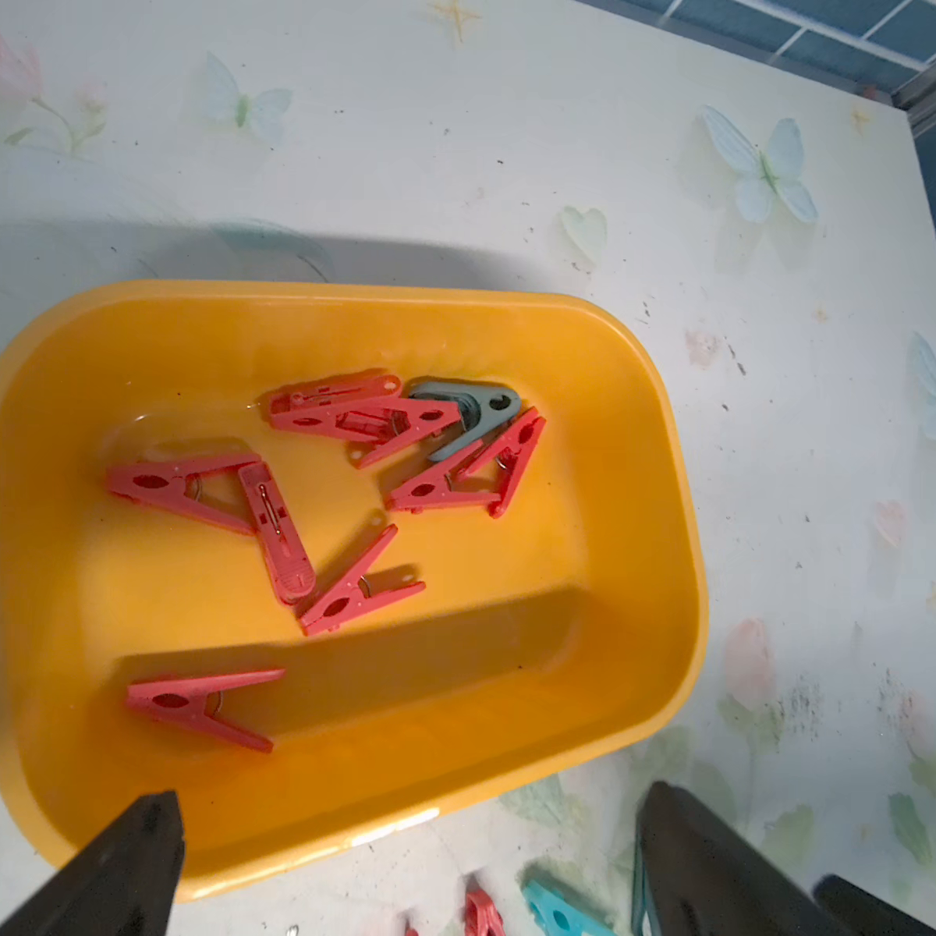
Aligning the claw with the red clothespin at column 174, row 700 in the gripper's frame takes 3.5 inches left and 2.5 inches down.
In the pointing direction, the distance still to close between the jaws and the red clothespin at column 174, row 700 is 3.2 inches.
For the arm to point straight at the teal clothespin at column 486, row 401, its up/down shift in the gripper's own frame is 0.5 inches up.
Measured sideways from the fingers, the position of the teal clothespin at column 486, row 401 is 1.4 inches right.
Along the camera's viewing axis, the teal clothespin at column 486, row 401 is 9.8 inches out.
